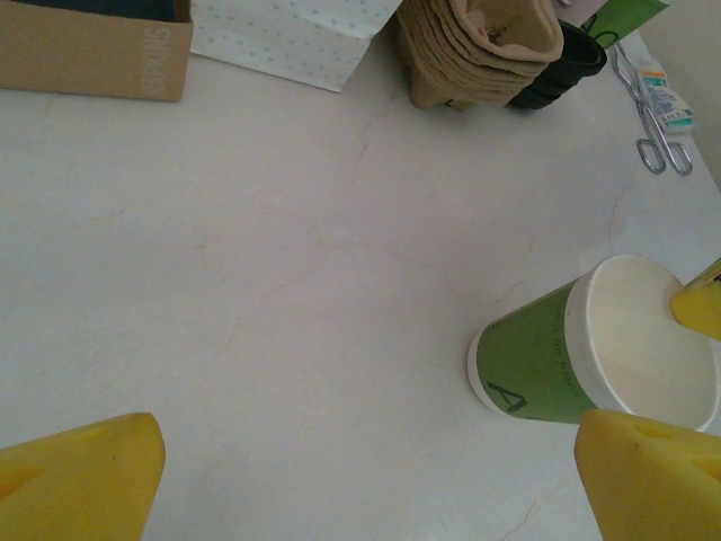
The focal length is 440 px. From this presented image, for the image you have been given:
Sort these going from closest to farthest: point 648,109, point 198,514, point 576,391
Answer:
1. point 198,514
2. point 576,391
3. point 648,109

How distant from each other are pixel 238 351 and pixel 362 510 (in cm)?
10.6

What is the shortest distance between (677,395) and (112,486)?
0.781 ft

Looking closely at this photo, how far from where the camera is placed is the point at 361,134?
0.32 m

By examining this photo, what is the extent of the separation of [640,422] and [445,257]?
241mm

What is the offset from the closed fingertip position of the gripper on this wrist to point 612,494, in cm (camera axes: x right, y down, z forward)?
(4.5, 0.7, -1.2)

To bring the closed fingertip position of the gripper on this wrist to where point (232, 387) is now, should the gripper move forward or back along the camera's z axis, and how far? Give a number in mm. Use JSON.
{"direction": "forward", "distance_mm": 130}

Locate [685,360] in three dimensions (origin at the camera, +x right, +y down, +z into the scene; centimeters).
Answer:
(16.4, 4.6, 22.2)

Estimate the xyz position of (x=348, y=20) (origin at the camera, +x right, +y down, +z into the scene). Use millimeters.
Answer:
(-8, -150, 265)

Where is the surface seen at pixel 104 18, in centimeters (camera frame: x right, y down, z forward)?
(-11.5, -11.3, 19.7)

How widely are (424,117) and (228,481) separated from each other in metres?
0.30

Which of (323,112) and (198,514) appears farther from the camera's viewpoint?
(323,112)

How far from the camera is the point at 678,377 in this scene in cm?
21.6

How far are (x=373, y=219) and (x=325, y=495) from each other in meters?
0.17

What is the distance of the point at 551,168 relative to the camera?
1.389ft

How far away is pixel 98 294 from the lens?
0.21 metres

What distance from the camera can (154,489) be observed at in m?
0.09

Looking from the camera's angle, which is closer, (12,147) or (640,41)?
(12,147)

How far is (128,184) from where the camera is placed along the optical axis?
23.5 cm

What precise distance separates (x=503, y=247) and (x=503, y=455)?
15.6 cm

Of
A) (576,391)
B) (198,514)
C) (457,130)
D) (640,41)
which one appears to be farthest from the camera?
(640,41)

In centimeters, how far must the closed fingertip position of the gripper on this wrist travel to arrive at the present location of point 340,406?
15.9

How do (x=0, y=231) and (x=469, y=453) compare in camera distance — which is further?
(x=469, y=453)

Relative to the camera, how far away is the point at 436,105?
1.234 feet

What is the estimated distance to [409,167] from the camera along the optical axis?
335 mm

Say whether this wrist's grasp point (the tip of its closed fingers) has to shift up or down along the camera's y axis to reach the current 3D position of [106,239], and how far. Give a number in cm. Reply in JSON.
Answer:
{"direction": "up", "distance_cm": 5.0}

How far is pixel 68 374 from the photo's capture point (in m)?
0.19
